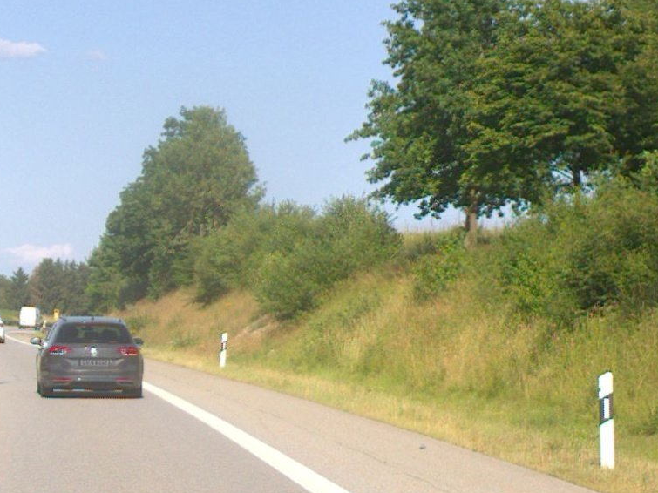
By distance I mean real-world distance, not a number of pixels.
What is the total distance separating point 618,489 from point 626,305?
101ft

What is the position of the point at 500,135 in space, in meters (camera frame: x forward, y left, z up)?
(80.52, -4.58, 2.95)

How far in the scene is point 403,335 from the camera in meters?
77.6

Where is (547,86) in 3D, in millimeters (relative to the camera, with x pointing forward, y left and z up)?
(80720, -5839, 4242)

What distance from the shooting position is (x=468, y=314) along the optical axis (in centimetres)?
7000

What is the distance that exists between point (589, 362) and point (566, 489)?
28.8 m

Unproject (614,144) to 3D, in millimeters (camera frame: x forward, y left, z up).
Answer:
(79847, -7539, 2689)

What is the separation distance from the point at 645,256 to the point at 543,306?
8.82m

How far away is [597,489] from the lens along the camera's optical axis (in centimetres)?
2484

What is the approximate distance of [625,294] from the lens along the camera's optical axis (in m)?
55.9

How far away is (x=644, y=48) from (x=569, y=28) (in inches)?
81.0

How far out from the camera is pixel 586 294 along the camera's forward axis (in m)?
55.5

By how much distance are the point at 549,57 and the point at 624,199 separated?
49.1ft

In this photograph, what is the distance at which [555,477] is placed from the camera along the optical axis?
26389mm

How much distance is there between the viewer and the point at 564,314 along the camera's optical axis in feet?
197

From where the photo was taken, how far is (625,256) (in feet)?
181

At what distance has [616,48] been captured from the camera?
7952 cm
